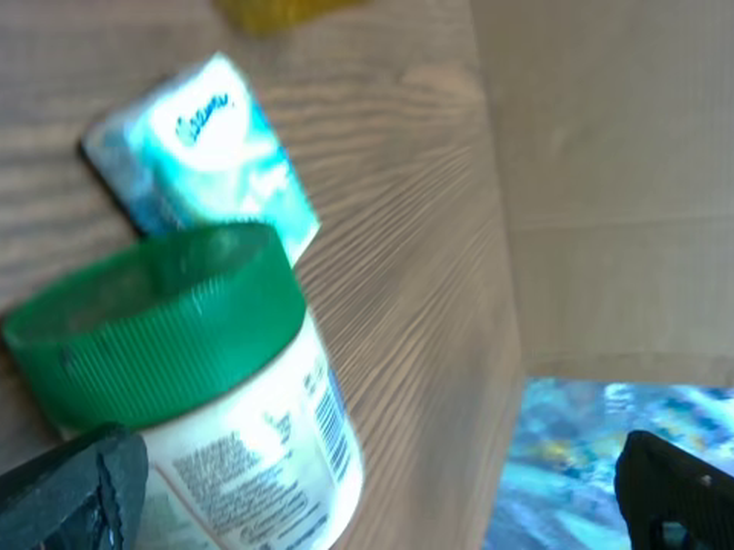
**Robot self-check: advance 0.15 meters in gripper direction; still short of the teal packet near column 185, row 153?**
no

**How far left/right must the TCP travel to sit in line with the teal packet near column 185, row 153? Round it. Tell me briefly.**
I'd say 0.05 meters left.

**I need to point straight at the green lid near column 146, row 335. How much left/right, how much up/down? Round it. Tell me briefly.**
The move is 0.05 meters left and 0.02 meters up.

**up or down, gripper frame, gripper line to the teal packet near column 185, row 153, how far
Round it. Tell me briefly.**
Jog 0.04 meters up.

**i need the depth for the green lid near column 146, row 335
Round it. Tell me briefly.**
Its depth is about 0.10 meters.

